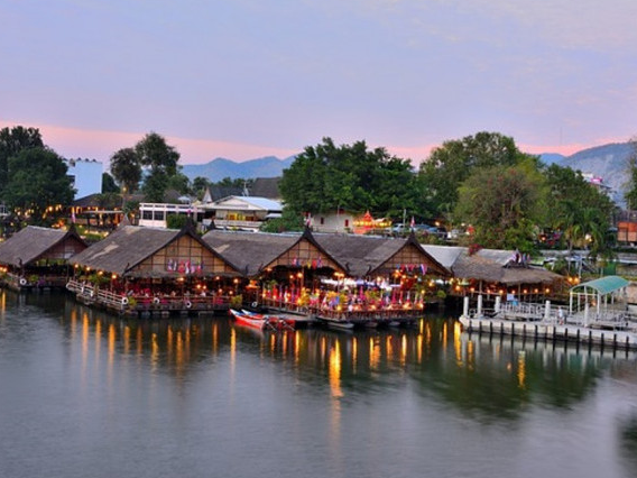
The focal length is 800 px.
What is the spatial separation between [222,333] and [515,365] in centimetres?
1578

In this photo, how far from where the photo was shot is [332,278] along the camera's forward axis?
5510cm

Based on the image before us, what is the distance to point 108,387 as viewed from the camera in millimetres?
31243

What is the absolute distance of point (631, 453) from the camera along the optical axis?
25464 mm

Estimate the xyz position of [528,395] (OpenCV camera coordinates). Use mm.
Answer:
(8665, 6446, 32765)

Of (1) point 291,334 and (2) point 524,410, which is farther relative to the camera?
(1) point 291,334

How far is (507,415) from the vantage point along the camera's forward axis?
29372 millimetres

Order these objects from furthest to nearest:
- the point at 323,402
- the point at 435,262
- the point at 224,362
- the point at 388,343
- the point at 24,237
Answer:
the point at 24,237
the point at 435,262
the point at 388,343
the point at 224,362
the point at 323,402

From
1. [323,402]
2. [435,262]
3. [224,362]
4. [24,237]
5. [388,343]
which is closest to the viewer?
[323,402]

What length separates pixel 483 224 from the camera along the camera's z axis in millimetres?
65643

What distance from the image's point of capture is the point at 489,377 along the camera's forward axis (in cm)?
3584

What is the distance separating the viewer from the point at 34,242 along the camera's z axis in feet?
215

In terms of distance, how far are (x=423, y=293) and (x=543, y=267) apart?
39.4 ft

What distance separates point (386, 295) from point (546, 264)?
61.1ft

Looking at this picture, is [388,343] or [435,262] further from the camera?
[435,262]

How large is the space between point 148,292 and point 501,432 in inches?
1158

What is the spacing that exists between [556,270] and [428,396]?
33.9 metres

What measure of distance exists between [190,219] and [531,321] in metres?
22.4

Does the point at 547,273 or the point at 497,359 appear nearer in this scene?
the point at 497,359

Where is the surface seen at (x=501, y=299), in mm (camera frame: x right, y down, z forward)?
(13024, 4261, 56416)

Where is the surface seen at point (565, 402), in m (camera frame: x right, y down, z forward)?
(9.94, 6.56, 31.93)

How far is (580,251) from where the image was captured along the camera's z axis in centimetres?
6803

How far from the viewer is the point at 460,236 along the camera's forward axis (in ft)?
237
